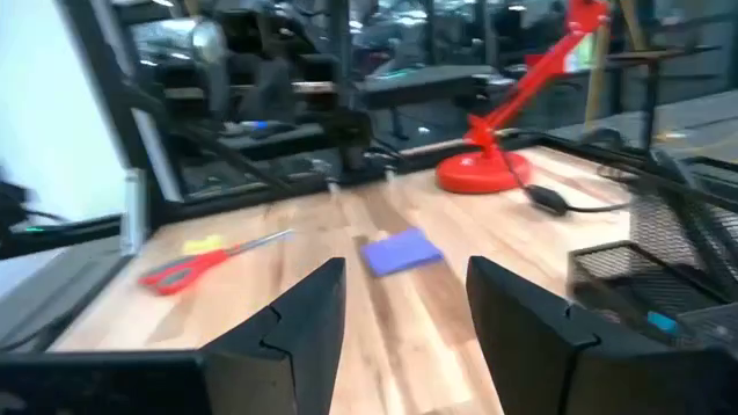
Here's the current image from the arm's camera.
Operator: Quick one: the surface at (x=241, y=257) or the surface at (x=226, y=46), which is farther out from the camera?
Robot: surface at (x=241, y=257)
Operator: Quick one: the surface at (x=128, y=96) or the surface at (x=504, y=342), which is farther out from the camera?
Robot: surface at (x=128, y=96)
Operator: Quick one: the surface at (x=167, y=173) or the surface at (x=331, y=95), which is farther out from the camera?
Robot: surface at (x=167, y=173)
Operator: Is it more than 700 mm from the camera to the surface at (x=416, y=329)?
Robot: no
Operator: The surface at (x=167, y=173) and the surface at (x=241, y=257): distance, in mm? Leave out the unit.
Robot: 271
Operator: Measure how far the surface at (x=331, y=95) and the surface at (x=416, y=329) are from each other. (Unit: mm) Leave out the unit.
Robot: 255
Operator: Length of the straight line joining the surface at (x=504, y=342) and the surface at (x=226, y=46), in mm? Leave out the unit.
Robot: 383
